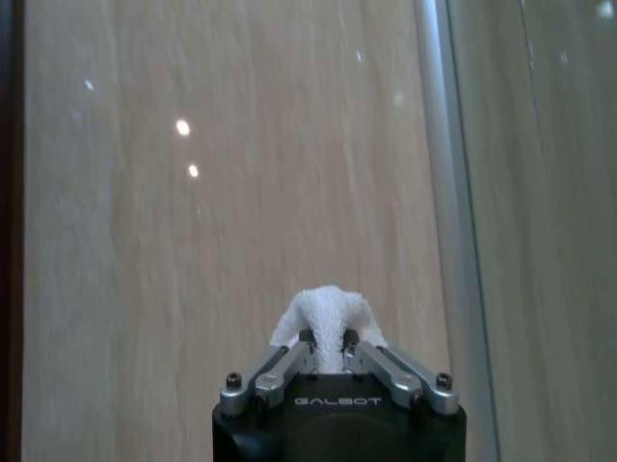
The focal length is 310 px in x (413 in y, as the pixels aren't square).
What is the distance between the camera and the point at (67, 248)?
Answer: 293 mm.
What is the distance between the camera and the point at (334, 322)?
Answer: 202 mm.
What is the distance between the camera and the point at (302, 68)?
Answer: 376 mm.
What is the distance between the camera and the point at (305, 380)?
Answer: 144 mm.
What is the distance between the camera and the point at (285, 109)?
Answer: 364 mm.
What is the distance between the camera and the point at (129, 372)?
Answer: 295 mm.
